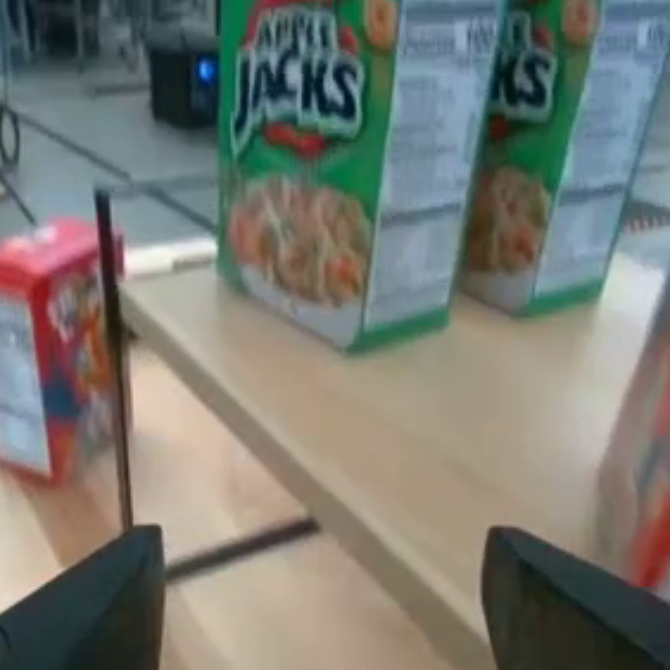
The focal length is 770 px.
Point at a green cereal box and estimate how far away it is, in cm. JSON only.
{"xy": [355, 72], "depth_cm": 19.4}
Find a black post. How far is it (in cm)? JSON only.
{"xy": [122, 412], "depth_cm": 30.0}
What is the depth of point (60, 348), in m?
0.383
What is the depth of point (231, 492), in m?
0.417
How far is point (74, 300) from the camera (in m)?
0.381
